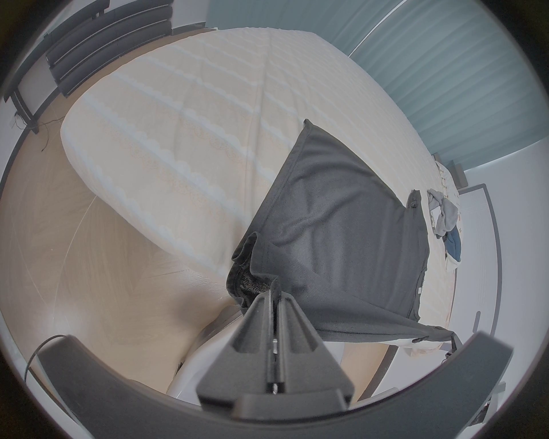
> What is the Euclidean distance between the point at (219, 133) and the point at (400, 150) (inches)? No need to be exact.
Around 26 in.
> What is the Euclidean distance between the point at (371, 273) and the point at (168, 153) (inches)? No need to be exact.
Around 15 in.
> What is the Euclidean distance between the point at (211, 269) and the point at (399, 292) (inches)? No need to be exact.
Around 16 in.
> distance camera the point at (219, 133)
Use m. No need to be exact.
Around 0.19 m.
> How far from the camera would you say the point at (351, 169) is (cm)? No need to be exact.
Around 27 cm.
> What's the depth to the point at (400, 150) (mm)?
Around 444 mm.
